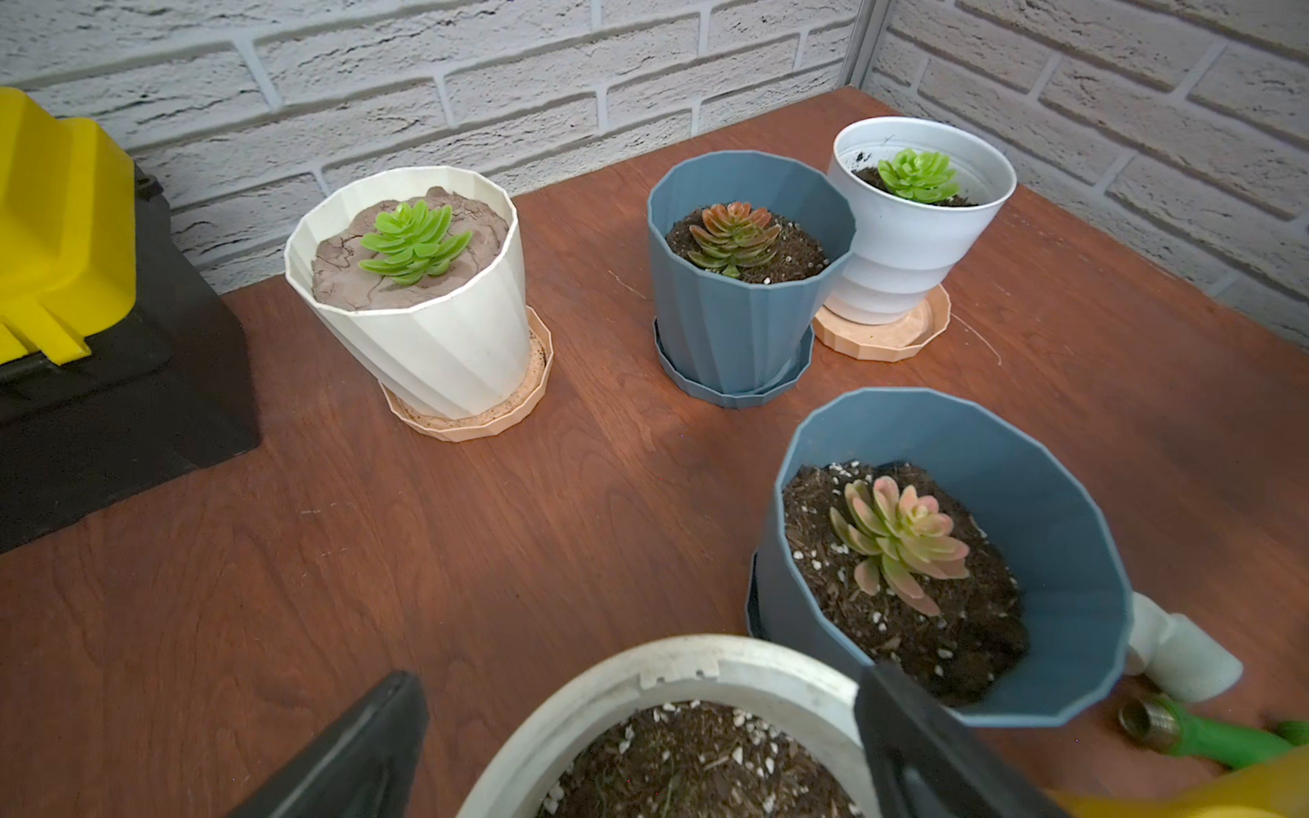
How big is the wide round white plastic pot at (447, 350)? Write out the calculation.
Physical size ≈ 13.1 cm
Edge pixels: (352, 353), (516, 211)
Size in pixels = √((516 − 352)² + (353 − 211)²) = 217 px
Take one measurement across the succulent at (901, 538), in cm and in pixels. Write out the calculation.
Physical size ≈ 5.2 cm
Edge pixels: (870, 593), (925, 496)
Size in pixels = √((925 − 870)² + (593 − 496)²) = 112 px
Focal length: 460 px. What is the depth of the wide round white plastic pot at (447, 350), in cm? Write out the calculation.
Distance = focal length × physical size / size in pixels = 460 × 13.1 / 217 = 27.8 cm
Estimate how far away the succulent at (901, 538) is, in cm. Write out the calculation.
Distance = focal length × physical size / size in pixels = 460 × 5.2 / 112 = 21.4 cm
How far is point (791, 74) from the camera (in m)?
0.639
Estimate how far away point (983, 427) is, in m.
0.219
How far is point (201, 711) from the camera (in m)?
0.259
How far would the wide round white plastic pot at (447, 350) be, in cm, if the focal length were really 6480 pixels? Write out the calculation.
Distance = focal length × physical size / size in pixels = 6480 × 13.1 / 217 = 391.2 cm
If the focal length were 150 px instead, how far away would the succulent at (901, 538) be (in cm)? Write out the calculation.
Distance = focal length × physical size / size in pixels = 150 × 5.2 / 112 = 7.0 cm
